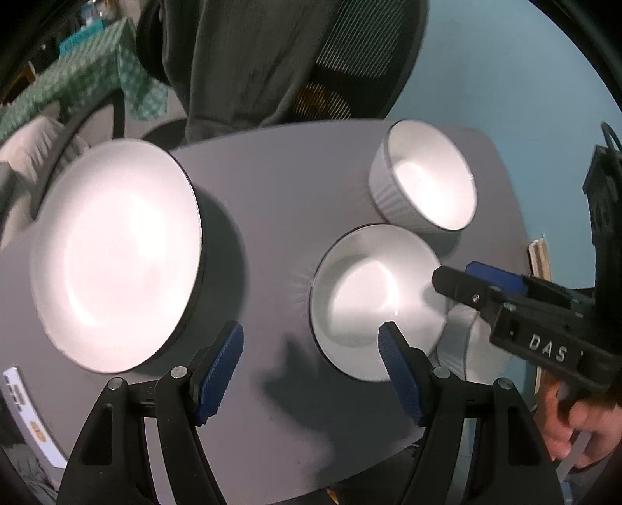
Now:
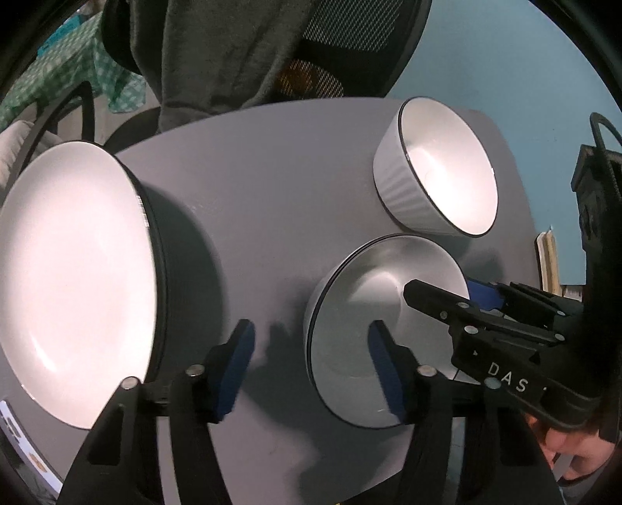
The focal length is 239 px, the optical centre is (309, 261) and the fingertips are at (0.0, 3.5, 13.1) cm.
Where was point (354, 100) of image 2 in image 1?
[356, 122]
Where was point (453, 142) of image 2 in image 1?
[439, 156]
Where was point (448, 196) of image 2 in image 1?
[435, 201]
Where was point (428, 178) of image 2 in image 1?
[416, 187]
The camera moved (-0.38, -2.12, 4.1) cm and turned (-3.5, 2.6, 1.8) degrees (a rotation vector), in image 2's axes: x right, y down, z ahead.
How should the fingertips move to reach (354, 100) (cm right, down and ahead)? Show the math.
Match in image 1: (356, 122)
Lens distortion: too large to triangulate
Depth ≈ 17.8 cm
Right of the camera ≈ 4.1 cm
Down from the camera ≈ -14.7 cm
Offset = (right, down, depth) - fingertips = (4.1, -14.7, 17.8) - (0.0, 3.5, 13.1) = (4.1, -18.2, 4.7) cm
Between the fingers? no
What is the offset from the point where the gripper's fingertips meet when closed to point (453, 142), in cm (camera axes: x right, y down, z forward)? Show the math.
Match in image 1: (439, 156)
Lens distortion: too large to triangulate
Depth ≈ 15.8 cm
Right of the camera ≈ 12.3 cm
Down from the camera ≈ -10.2 cm
Offset = (right, down, depth) - fingertips = (12.3, -10.2, 15.8) - (0.0, 3.5, 13.1) = (12.3, -13.7, 2.7) cm
Between the fingers? no
